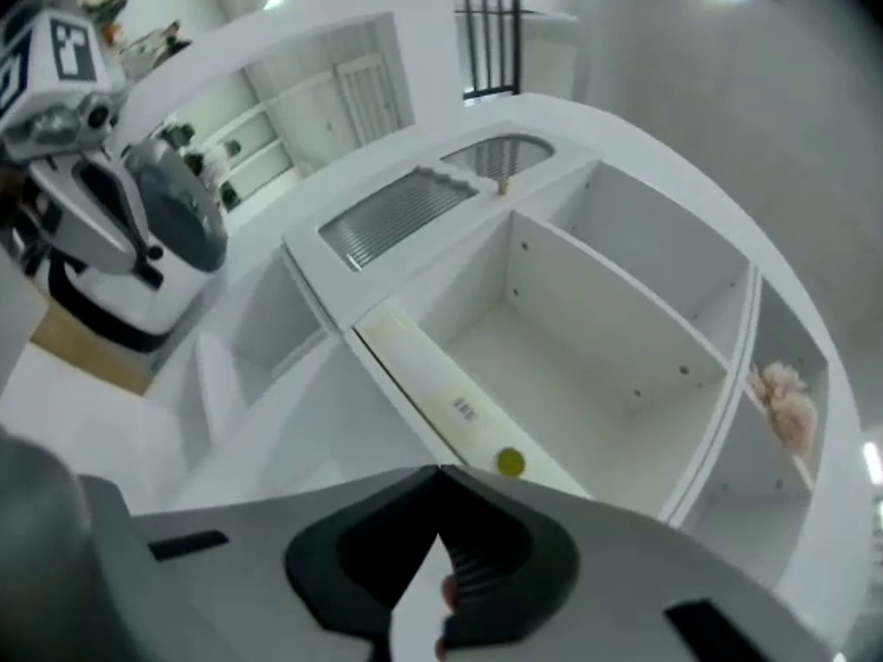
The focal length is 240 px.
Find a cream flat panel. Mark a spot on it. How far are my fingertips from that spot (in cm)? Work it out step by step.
Where the fingertips would meet: pixel (420, 465), depth ≈ 10.7 cm
Cream flat panel: pixel (430, 376), depth ≈ 23.7 cm
Ahead = object depth − fingertip depth = 23.7 − 10.7 = 13.0 cm
Right of the fingertips ≈ 0.2 cm
Down from the fingertips ≈ -2.9 cm
Total distance = √(ahead² + right² + down²) = √(13.0² + 0.2² + (-2.9)²) = 13.3 cm
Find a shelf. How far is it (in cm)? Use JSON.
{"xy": [575, 366], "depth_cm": 43.8}
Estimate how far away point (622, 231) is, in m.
0.43
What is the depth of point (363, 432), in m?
0.45
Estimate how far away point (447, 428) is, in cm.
21.6
